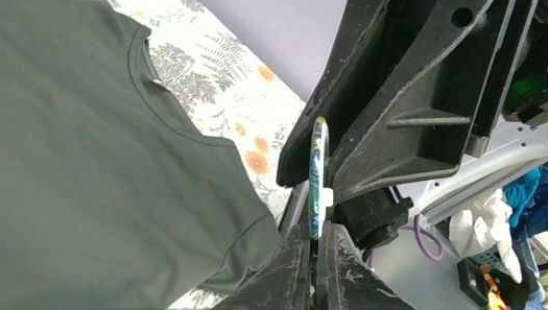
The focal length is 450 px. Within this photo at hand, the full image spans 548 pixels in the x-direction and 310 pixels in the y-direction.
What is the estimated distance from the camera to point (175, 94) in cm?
59.5

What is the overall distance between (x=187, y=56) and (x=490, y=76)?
52.8 centimetres

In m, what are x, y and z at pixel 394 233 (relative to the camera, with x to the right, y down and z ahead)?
(0.139, 0.090, 0.503)

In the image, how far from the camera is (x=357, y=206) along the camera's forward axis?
1.671 ft

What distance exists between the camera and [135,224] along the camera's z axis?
17.17 inches

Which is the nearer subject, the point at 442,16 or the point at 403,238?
the point at 442,16

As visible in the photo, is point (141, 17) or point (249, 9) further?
point (249, 9)

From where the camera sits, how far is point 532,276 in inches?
33.68

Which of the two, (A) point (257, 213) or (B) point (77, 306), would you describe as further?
(A) point (257, 213)

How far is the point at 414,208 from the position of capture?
49.9 cm

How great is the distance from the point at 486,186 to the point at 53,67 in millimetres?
651

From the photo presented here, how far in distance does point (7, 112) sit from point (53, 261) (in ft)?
0.480

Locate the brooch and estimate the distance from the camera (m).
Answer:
(318,173), 0.125 m

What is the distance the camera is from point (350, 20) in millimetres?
169

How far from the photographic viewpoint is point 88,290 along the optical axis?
371mm

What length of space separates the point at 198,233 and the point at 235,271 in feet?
0.180

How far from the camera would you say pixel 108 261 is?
397 millimetres

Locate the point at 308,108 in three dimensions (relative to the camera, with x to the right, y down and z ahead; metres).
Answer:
(0.012, -0.016, 0.154)
